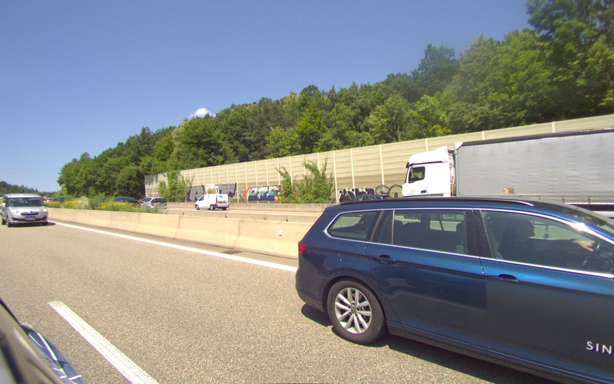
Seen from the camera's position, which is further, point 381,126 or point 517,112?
point 381,126

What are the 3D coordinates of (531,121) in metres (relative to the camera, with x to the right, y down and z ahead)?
(18.62, -5.49, 25.98)

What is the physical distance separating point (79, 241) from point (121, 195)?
248 feet

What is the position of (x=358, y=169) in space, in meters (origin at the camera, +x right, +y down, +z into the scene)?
(5.16, -1.97, 29.53)

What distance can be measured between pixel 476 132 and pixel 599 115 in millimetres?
7510

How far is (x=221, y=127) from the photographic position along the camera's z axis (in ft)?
244

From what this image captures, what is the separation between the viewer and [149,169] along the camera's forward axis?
6053 cm

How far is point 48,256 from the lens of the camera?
27.6 ft

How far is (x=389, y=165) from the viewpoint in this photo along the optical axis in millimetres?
27554

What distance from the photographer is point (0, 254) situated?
876 centimetres

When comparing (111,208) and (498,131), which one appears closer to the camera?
(111,208)

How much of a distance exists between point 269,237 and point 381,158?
21.7m

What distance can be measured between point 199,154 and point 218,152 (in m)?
3.41

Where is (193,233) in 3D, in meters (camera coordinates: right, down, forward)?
(-3.60, 1.38, 10.61)

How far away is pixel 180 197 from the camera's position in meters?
51.9

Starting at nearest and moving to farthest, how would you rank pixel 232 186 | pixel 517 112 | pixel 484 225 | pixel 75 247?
pixel 484 225 → pixel 75 247 → pixel 517 112 → pixel 232 186

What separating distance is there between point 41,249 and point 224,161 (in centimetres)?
4686

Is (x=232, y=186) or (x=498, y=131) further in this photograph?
(x=232, y=186)

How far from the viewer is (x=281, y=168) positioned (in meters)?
36.3

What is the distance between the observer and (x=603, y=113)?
22.4m

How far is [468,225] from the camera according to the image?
8.59 feet

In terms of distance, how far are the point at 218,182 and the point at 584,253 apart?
44.6m

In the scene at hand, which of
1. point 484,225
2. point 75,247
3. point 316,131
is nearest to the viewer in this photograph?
point 484,225
